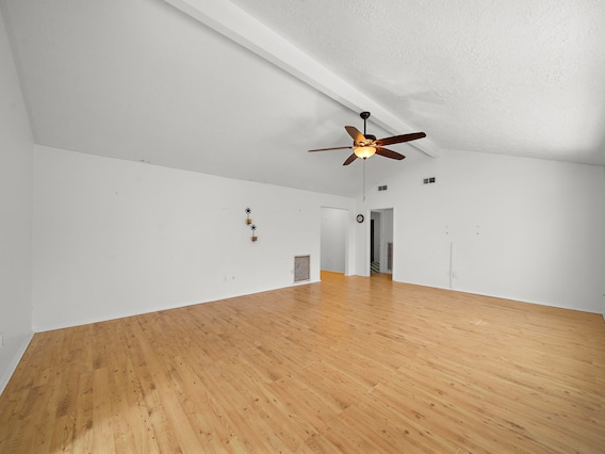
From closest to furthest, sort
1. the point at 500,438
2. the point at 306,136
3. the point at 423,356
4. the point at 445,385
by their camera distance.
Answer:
1. the point at 500,438
2. the point at 445,385
3. the point at 423,356
4. the point at 306,136

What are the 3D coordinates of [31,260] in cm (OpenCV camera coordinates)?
(-349, 44, 330)

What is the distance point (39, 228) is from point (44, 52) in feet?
7.36

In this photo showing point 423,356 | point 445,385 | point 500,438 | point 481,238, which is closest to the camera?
point 500,438

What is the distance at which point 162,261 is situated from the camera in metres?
4.32

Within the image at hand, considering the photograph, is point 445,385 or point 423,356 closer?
point 445,385

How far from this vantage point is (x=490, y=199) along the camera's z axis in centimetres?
498

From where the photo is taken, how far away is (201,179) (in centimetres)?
476

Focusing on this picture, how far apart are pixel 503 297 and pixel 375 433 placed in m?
4.90

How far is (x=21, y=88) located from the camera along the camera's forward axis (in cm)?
266

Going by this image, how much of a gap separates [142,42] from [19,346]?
345 centimetres

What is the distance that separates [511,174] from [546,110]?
262cm

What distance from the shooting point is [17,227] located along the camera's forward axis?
272cm

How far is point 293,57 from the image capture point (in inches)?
99.9

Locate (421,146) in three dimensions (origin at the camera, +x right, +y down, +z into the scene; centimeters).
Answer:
(252, -169, 497)

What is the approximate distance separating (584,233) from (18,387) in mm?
7728

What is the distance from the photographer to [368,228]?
24.0 ft

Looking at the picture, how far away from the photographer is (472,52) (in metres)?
2.02

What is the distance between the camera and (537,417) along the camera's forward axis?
1672 millimetres

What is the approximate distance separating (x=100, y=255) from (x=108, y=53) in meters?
2.77

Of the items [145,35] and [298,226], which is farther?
[298,226]

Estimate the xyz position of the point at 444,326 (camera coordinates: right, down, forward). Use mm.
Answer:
(2053, 1431, 3375)

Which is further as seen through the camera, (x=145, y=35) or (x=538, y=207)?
(x=538, y=207)
